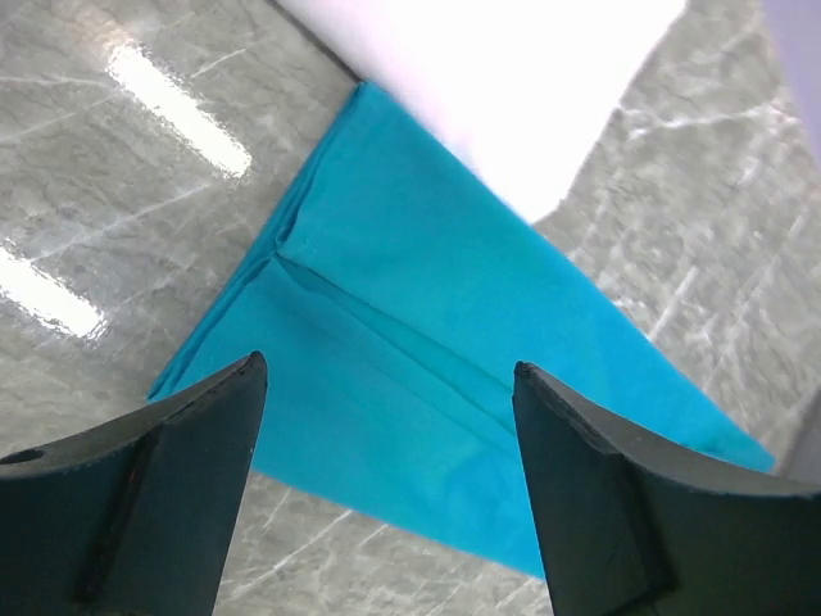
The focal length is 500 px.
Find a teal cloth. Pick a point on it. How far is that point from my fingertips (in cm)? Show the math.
Where the fingertips would meet: at (388, 371), depth ≈ 14.9 cm
Teal cloth: at (391, 291), depth ≈ 31.1 cm
Ahead = object depth - fingertip depth = 31.1 - 14.9 = 16.2 cm
Right of the fingertips ≈ -0.4 cm
Down from the fingertips ≈ -3.0 cm
Distance = sqrt(ahead^2 + right^2 + down^2) = sqrt(16.2^2 + (-0.4)^2 + (-3.0)^2) = 16.5 cm
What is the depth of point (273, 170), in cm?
27.1
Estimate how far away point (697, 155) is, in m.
0.403
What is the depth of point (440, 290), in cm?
32.6
